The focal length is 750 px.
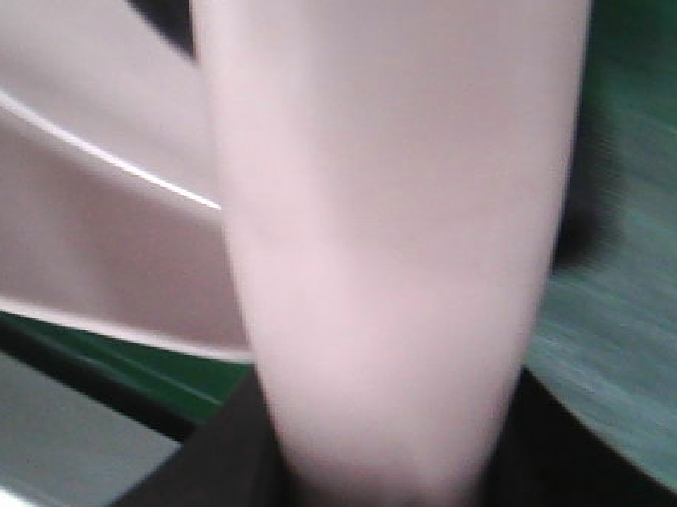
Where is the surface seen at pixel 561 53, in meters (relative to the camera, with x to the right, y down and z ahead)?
(0.024, -0.021, 0.077)

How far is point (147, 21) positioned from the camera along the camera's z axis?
0.485 ft

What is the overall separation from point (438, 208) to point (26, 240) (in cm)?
9.8

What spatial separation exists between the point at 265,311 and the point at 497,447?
0.100 feet

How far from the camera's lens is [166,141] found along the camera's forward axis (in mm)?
161

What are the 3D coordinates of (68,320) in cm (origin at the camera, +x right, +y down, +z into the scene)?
(-5.0, 1.2, 14.3)

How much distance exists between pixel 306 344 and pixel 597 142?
0.088 metres

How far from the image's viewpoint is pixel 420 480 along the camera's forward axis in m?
0.089

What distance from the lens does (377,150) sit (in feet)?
0.257

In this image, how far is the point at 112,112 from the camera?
6.37 inches

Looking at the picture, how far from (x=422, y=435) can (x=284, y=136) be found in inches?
1.50

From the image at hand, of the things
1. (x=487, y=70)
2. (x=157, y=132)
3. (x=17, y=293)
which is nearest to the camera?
(x=487, y=70)

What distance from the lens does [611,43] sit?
132 millimetres

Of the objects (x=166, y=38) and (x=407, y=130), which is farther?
(x=166, y=38)

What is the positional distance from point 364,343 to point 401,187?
0.018 m

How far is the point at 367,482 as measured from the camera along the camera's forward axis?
0.090 metres

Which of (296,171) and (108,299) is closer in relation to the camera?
(296,171)

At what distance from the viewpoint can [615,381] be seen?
17.7 centimetres

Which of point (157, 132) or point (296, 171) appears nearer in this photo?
point (296, 171)

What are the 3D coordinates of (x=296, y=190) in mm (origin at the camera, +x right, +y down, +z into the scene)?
(-4, -7, 79)

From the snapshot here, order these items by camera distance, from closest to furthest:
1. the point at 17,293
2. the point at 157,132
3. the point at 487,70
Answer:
the point at 487,70 → the point at 17,293 → the point at 157,132

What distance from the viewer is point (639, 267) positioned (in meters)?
0.160
